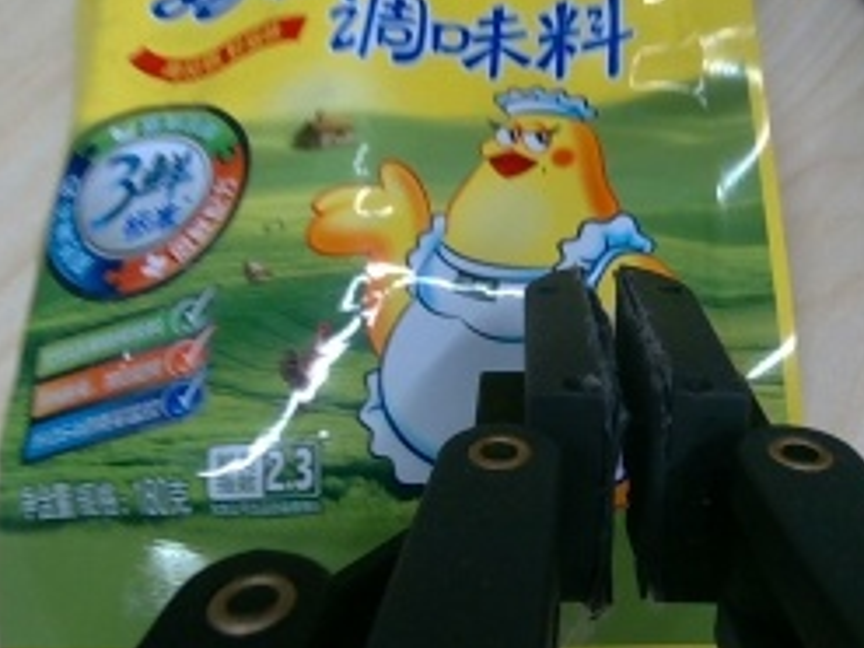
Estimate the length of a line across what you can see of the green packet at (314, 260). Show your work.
Physical span: about 13.1 cm
Edge pixels: (47, 260), (785, 260)
Span in pixels = 785 - 47 = 738 px
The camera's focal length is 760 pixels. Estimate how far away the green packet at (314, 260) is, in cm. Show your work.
Depth = focal length * physical span / span in pixels = 760 * 13.1 / 738 = 13.5 cm
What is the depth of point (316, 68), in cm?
14.3
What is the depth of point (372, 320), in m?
0.122
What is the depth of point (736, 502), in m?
0.071
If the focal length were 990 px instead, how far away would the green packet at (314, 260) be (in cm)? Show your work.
Depth = focal length * physical span / span in pixels = 990 * 13.1 / 738 = 17.6 cm
